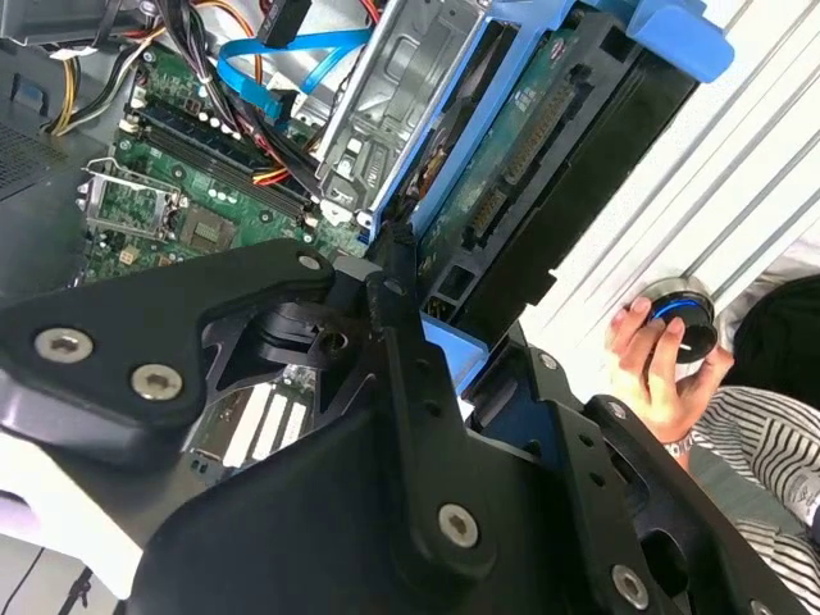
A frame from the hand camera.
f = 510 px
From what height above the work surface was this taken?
41.0 cm.
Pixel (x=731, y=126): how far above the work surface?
0.0 cm.
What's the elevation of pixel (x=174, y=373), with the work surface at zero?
35.7 cm.
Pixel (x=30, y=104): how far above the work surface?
0.0 cm.
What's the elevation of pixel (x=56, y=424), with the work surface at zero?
36.7 cm.
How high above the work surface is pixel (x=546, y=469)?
34.9 cm.
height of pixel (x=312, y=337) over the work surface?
32.3 cm.
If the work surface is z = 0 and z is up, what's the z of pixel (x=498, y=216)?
30.0 cm.
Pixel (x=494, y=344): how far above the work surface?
30.4 cm.
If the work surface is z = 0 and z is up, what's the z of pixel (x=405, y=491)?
36.8 cm.
